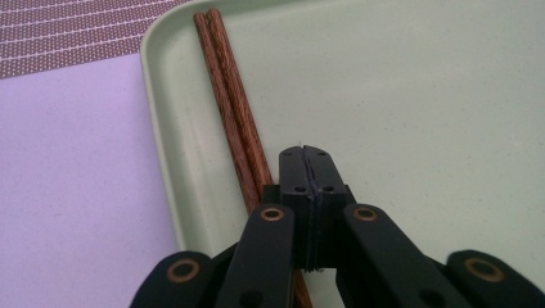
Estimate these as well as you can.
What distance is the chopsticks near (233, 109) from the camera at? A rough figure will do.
Its depth is about 13cm.
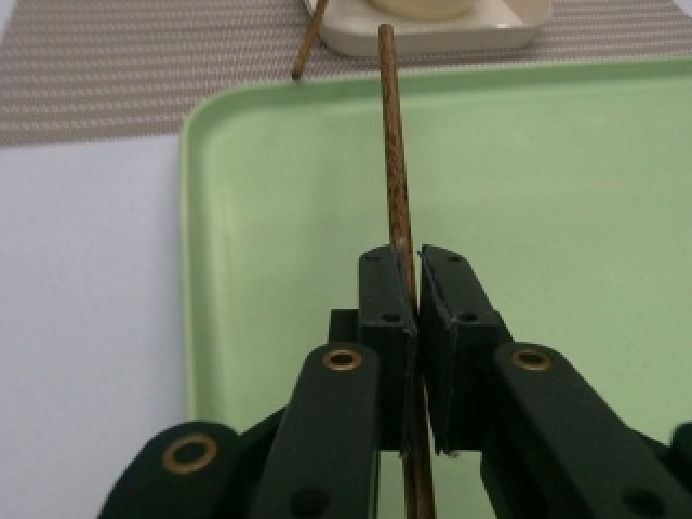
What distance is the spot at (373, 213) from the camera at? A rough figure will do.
Its depth is about 19cm.
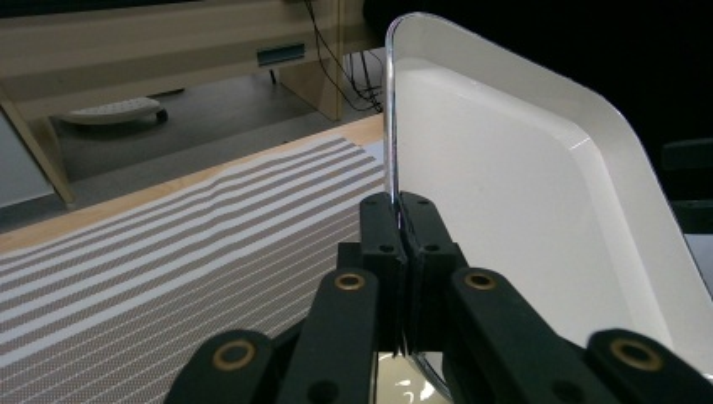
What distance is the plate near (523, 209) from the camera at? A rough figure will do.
Its depth is about 20cm.
